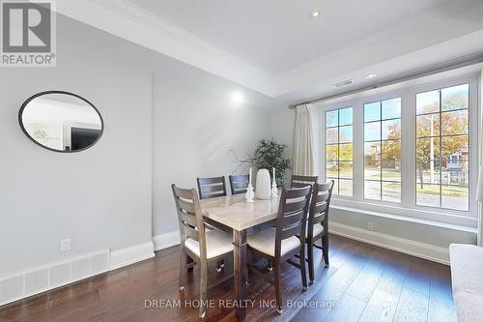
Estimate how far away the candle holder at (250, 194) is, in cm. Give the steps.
Opposite edges: (250, 184), (249, 202)
Actual size ≈ 20.2 cm
Size in pixels = √((250 − 249)² + (202 − 184)²) = 18 px
Focal length ≈ 190 px
Distance = focal length × actual size ÷ size in pixels = 190 × 20.2 ÷ 18 = 213.2 cm
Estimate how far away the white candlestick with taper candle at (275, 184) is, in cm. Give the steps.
Opposite edges: (274, 167), (274, 197)
Actual size ≈ 38.7 cm
Size in pixels = 197 − 167 = 30 px
Distance = focal length × actual size ÷ size in pixels = 190 × 38.7 ÷ 30 = 245.1 cm
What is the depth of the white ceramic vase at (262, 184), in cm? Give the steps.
Opposite edges: (263, 168), (263, 199)
Actual size ≈ 36.9 cm
Size in pixels = 199 − 168 = 31 px
Distance = focal length × actual size ÷ size in pixels = 190 × 36.9 ÷ 31 = 226.2 cm
